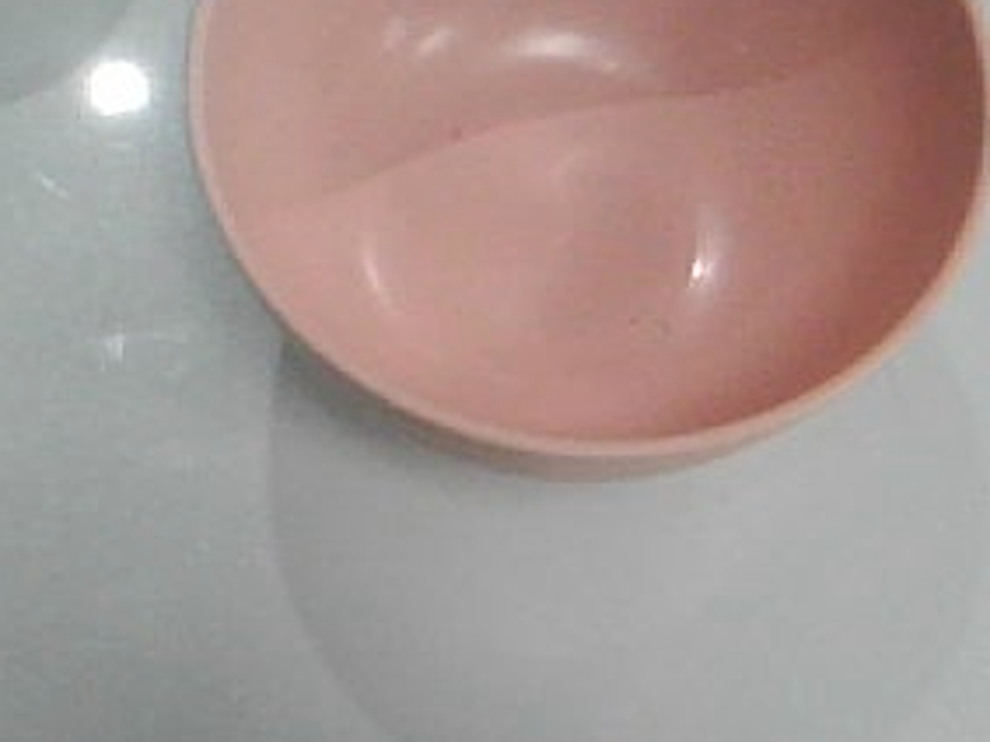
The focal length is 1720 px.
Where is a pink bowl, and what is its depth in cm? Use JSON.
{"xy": [592, 99], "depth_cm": 34.8}
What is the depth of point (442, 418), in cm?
27.0
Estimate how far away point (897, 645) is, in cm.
32.4
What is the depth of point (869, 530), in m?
0.331
